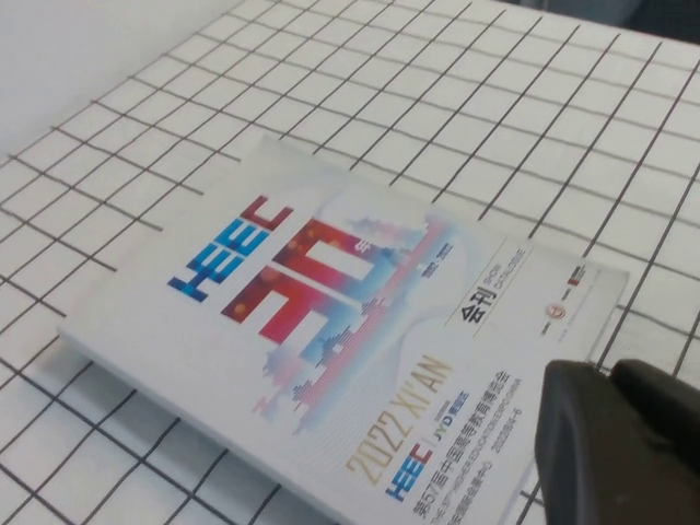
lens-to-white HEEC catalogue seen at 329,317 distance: 404 mm.
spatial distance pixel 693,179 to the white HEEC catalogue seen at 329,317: 303 mm.
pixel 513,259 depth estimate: 420 mm.
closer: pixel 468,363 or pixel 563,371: Pixel 563,371.
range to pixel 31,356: 445 mm.
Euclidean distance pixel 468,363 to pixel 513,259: 84 mm.
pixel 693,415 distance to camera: 93 mm.
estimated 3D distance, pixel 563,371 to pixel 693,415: 21 mm.
